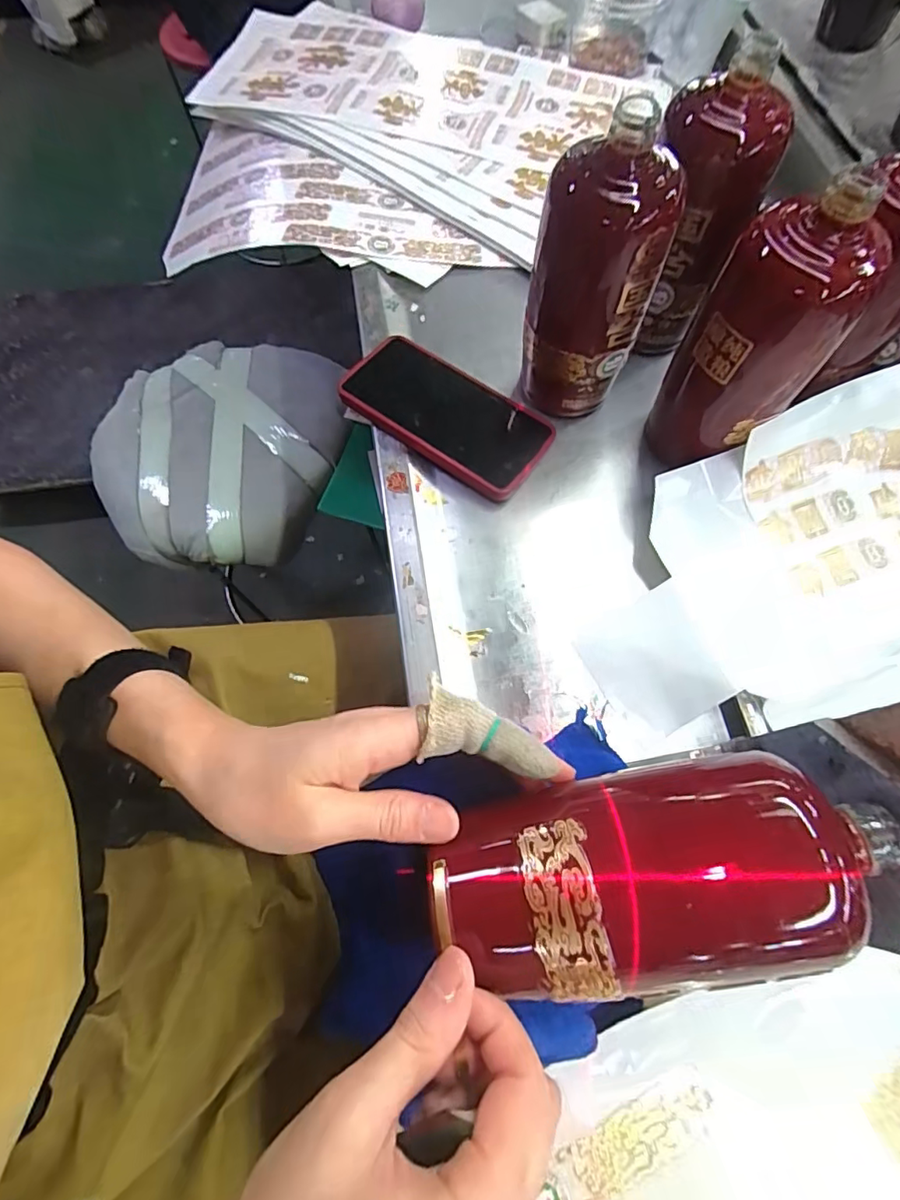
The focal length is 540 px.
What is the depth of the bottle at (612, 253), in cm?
36.7
